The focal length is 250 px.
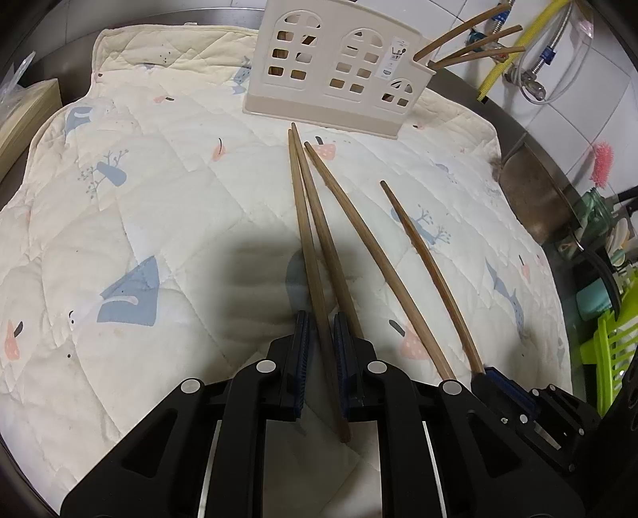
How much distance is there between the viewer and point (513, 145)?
0.404 meters

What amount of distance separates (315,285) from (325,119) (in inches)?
7.59

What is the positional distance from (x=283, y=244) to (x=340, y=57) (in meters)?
0.186

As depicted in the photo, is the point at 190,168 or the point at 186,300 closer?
the point at 186,300

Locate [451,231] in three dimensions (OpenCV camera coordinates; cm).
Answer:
(12.2, -2.5, 20.7)

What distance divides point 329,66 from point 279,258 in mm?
189

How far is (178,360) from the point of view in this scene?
9.5 cm

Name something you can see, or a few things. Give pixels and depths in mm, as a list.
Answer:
- holder [339,71]: 187 mm
- chopstick [314,279]: 136 mm

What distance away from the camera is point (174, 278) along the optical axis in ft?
0.378

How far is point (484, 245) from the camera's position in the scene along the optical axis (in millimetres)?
216

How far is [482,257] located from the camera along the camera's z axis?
204 millimetres

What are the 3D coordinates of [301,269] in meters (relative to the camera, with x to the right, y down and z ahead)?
(-0.011, 0.007, 0.141)

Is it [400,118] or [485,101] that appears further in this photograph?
[485,101]

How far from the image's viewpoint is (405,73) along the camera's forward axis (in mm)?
194

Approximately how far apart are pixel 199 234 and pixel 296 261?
0.200 ft

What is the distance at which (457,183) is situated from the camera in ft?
0.880

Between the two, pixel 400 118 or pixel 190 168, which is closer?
pixel 190 168

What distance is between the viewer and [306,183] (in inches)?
6.94
